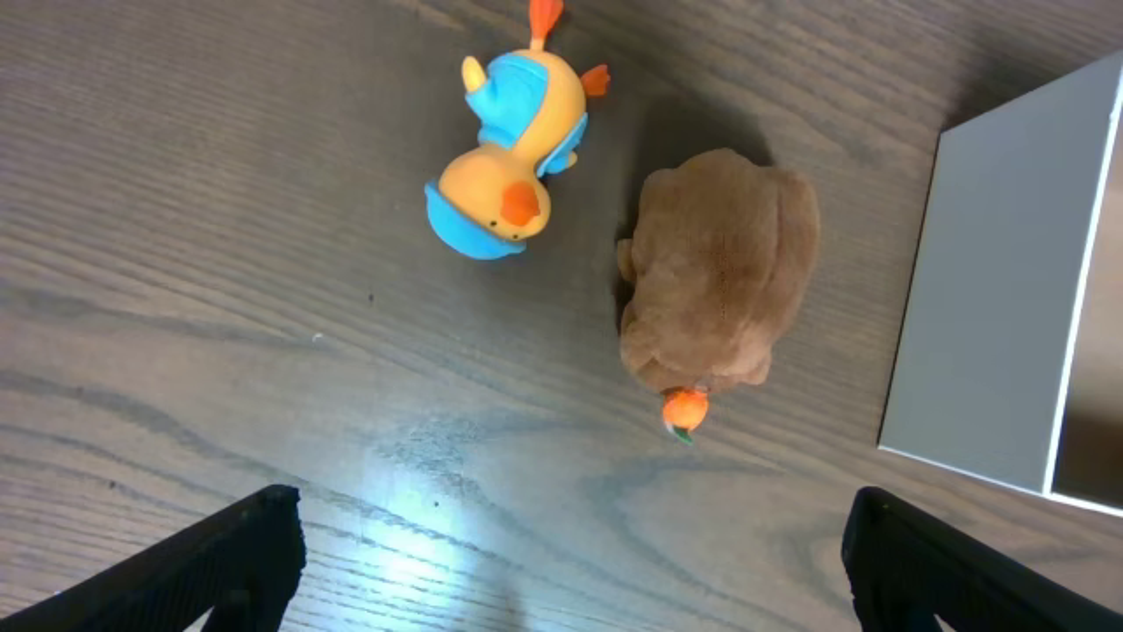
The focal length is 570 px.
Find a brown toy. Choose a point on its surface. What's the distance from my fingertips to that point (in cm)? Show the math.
Where the fingertips would meet: pixel (560, 519), depth ~ 9.5 cm
Brown toy: pixel (715, 257), depth ~ 22.6 cm
Forward = object depth - fingertip depth = 22.6 - 9.5 = 13.1 cm
Right of the fingertips ~ 6.0 cm
Down from the fingertips ~ -5.7 cm
Total distance = sqrt(forward**2 + right**2 + down**2) = sqrt(13.1**2 + 6.0**2 + (-5.7)**2) = 15.5 cm
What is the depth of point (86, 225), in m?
0.278
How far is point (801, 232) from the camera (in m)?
0.226
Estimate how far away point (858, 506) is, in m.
0.092
